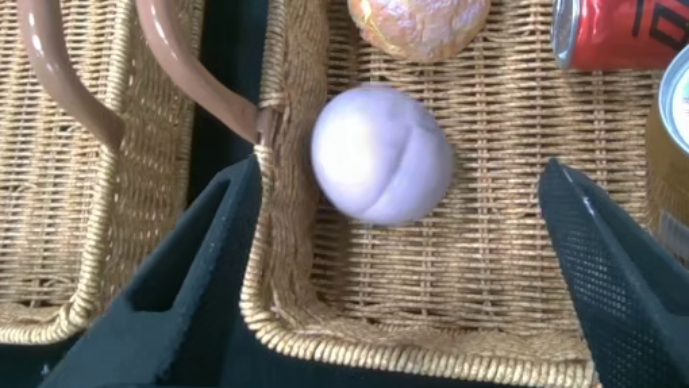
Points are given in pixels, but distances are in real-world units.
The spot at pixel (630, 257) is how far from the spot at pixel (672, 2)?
Approximately 13.7 centimeters.
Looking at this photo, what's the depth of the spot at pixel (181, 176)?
Approximately 27.0 centimeters.
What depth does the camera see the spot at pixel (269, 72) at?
Approximately 19.3 centimeters.
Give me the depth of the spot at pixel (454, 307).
Approximately 21.8 centimeters.
